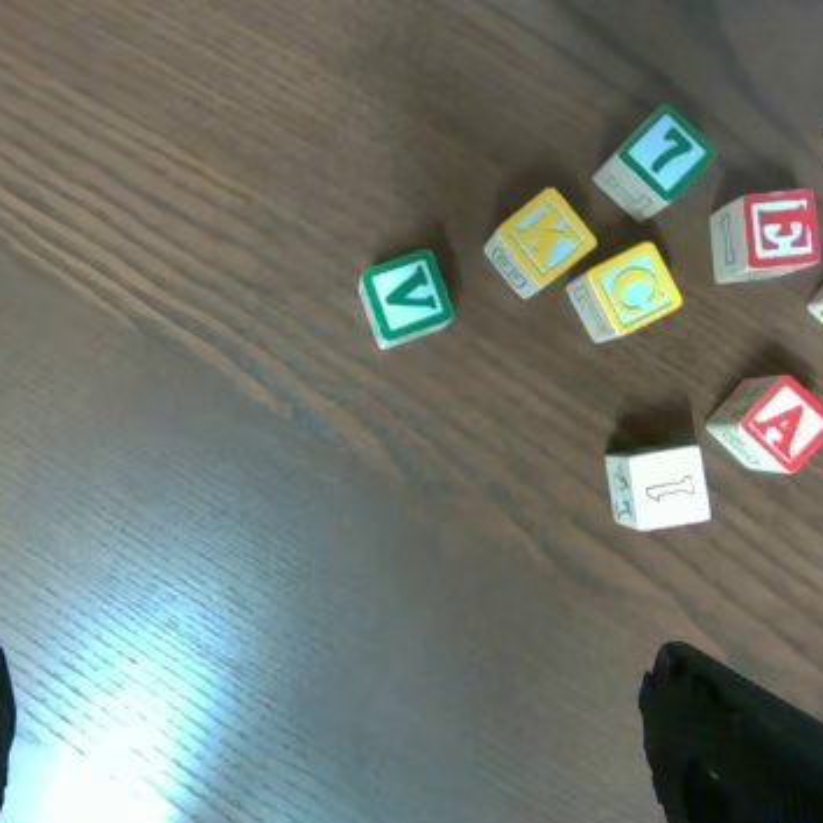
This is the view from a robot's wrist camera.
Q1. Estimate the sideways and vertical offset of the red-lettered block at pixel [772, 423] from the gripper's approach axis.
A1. Move 18.0 centimeters right and 6.1 centimeters down.

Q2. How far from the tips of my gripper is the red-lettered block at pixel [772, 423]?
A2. 27.5 centimeters, roughly.

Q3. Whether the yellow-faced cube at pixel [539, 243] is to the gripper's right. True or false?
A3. True

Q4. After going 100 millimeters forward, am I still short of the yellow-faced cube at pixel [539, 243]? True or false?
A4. True

